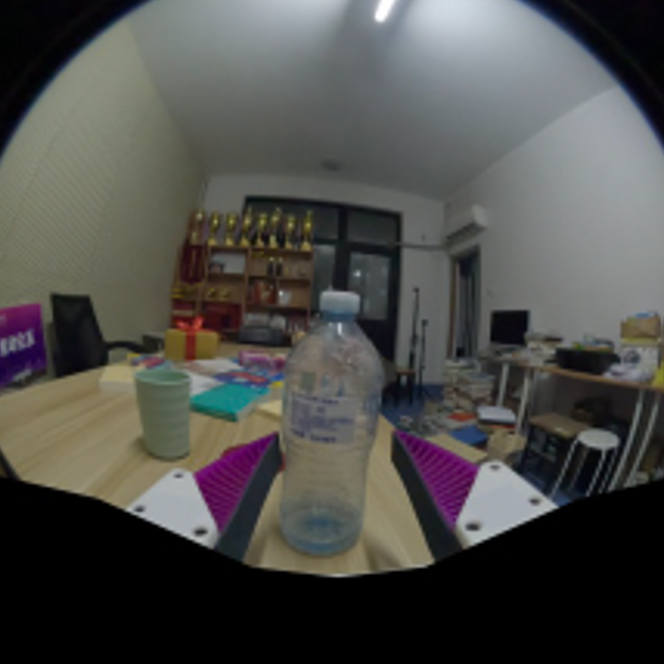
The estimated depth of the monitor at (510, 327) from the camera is 2.38 meters.
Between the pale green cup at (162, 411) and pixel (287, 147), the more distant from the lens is pixel (287, 147).
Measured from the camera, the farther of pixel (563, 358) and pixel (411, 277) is pixel (411, 277).
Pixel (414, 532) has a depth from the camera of 0.19 meters.
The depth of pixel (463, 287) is 3.80 meters.
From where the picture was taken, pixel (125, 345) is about 1.34 meters away.
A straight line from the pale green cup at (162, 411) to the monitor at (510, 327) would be 2.95 meters long.
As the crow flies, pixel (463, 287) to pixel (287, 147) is 3.21 meters.
